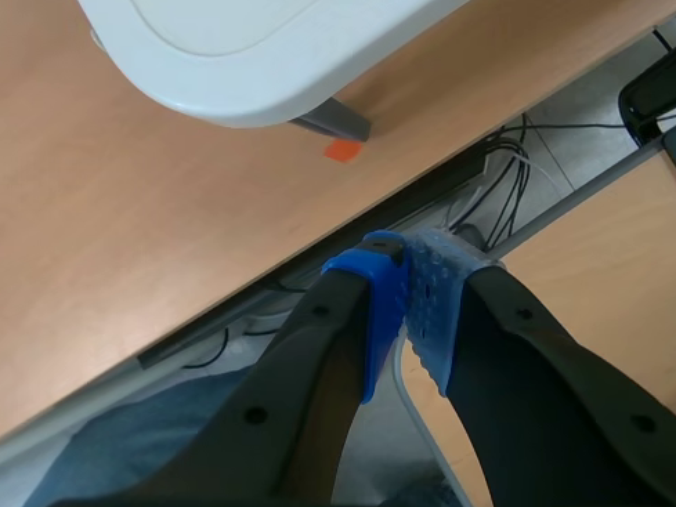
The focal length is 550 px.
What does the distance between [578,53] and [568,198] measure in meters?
0.10

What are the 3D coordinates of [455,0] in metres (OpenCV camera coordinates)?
(0.042, -0.090, 0.189)

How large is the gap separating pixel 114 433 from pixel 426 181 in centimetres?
64.7

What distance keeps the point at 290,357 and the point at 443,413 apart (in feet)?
1.14

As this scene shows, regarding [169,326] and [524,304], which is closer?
[524,304]

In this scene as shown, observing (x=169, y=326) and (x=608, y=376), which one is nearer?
(x=608, y=376)

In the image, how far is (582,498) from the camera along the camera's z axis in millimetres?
70

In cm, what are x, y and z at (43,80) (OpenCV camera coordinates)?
(-26.4, -15.5, 48.7)

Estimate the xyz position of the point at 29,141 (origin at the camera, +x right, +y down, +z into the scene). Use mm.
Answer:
(-280, -102, 497)

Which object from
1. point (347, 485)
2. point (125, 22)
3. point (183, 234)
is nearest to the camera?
point (125, 22)

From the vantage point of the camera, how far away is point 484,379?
0.10 meters

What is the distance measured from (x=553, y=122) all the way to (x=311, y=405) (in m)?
0.98

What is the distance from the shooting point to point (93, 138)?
1.568 feet

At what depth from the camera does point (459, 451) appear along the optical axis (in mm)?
400

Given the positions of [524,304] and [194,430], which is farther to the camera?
[194,430]

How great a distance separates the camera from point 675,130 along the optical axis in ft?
1.11

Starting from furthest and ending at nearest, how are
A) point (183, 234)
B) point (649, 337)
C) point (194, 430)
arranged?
point (194, 430), point (183, 234), point (649, 337)

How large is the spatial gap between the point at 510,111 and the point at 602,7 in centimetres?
9.0

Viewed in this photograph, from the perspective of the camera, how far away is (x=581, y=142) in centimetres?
93.2

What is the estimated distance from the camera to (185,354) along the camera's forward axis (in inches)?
40.12

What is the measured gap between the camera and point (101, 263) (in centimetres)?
48.7

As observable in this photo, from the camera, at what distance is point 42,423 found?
2.119 feet

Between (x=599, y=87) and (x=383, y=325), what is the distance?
3.166ft
